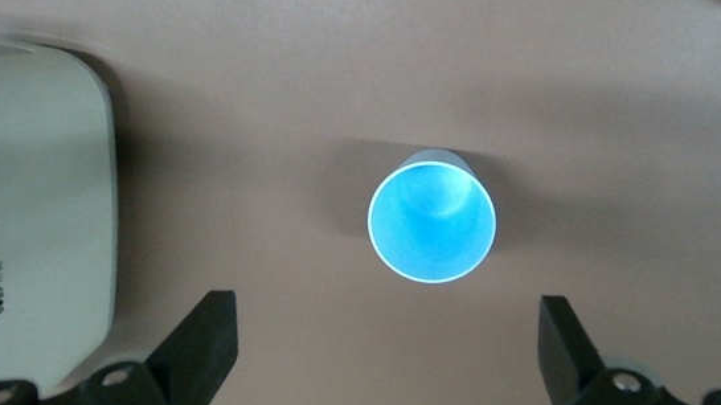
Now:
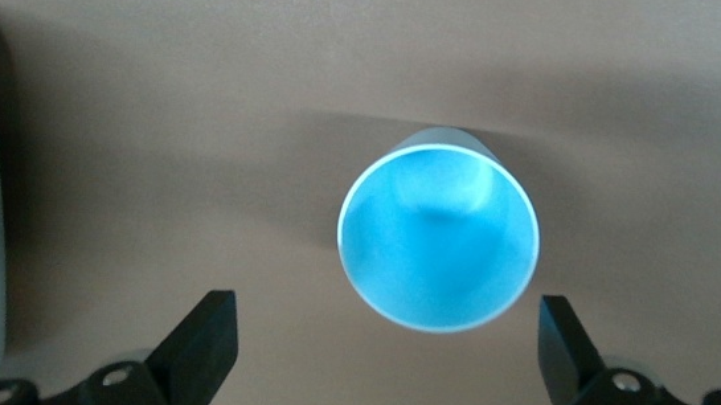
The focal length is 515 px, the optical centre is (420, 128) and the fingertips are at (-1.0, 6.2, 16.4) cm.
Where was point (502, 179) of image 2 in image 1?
[474, 186]
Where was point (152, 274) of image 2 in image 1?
[224, 257]
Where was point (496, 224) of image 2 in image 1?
[472, 215]
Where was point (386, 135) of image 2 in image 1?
[396, 155]
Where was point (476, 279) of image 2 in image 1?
[459, 252]
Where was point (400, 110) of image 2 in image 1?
[405, 136]
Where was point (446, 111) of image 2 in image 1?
[438, 136]
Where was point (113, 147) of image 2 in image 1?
[197, 164]
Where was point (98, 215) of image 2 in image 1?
[184, 213]
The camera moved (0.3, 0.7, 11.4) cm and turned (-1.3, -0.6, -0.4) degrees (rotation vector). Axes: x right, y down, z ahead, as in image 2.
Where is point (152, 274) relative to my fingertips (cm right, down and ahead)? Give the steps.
Same point in image 1: (224, 257)
Lens distortion: small
With the camera's turn undone = (224, 257) rotated by (1.3, 0.6, 0.4) degrees = (230, 243)
Parallax in x = 230 - 152 = 78 px
Pixels from centre = 230 - 420 = -190 px
Depth = (focal length × move right - pixels from centre × move ahead) / parallax = (515 × 0.3 - (-190) × 11.4) / 78 = (154.5 - (-2166)) / 78 = 2320.5 / 78 = 29.8 cm
Right of the camera ≈ -15.7 cm
Down from the camera ≈ 8.5 cm
Offset = (right, down, depth) - fingertips = (-15.7, 8.5, 29.8) - (-1.0, 6.2, 16.4) = (-14.7, 2.3, 13.4) cm
Between the fingers? no
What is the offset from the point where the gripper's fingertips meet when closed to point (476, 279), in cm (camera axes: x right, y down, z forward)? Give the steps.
Same point in image 1: (459, 252)
Lens distortion: small
With the camera's turn undone = (459, 252) rotated by (1.3, 0.6, 0.4) degrees = (463, 240)
Parallax in y = 240 - 279 = -39 px
Pixels from centre = 240 - 128 = 112 px
Depth = (focal length × move down - pixels from centre × move ahead) / parallax = (515 × 0.7 - 112 × 11.4) / (-39) = (360.5 - 1276.8) / (-39) = -916.3 / (-39) = 23.5 cm
Right of the camera = (x - centre x) × depth / focal length = (476 - 420) × 23.5 / 515 = 2.6 cm
Down from the camera = (y - centre y) × depth / focal length = (279 - 128) × 23.5 / 515 = 6.9 cm
Offset = (right, down, depth) - fingertips = (2.6, 6.9, 23.5) - (-1.0, 6.2, 16.4) = (3.6, 0.7, 7.1) cm
Between the fingers? no
